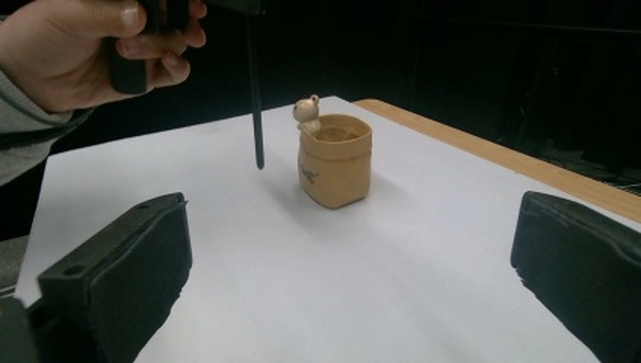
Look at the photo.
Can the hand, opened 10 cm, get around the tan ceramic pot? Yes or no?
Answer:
Yes
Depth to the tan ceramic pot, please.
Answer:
31.3 cm
